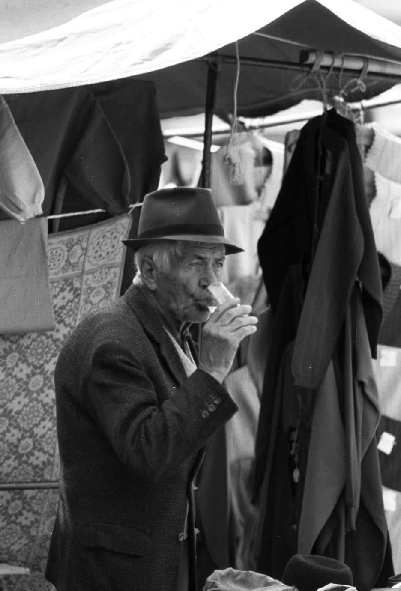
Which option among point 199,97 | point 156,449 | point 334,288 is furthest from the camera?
point 199,97

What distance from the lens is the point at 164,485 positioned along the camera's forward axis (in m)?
4.92

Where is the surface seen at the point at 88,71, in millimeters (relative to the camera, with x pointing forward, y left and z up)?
(5298, 308, 619)

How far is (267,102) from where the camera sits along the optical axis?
9.18 meters

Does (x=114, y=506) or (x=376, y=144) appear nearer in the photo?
(x=114, y=506)

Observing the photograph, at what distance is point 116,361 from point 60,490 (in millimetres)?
592

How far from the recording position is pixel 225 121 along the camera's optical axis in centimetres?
975

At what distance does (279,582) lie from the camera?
5995 mm

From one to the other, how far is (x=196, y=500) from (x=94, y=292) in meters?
1.08

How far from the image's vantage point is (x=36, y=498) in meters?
7.62

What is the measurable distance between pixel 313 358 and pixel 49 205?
1368 millimetres

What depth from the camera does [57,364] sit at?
5.11m

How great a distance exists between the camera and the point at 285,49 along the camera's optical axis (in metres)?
8.49

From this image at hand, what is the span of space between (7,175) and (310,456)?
5.10 ft

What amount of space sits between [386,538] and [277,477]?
0.62 metres

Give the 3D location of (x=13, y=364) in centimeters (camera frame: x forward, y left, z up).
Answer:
(769, 75, -28)

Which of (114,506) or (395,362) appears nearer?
(114,506)

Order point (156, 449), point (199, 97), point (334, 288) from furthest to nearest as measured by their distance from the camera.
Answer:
point (199, 97)
point (334, 288)
point (156, 449)

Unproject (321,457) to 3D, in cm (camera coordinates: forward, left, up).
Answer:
(710, -45, -60)

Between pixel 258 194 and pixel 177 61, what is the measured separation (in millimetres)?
3612

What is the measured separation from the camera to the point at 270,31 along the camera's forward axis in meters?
7.58

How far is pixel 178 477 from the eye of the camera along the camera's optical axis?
4.98 metres

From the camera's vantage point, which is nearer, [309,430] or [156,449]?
[156,449]
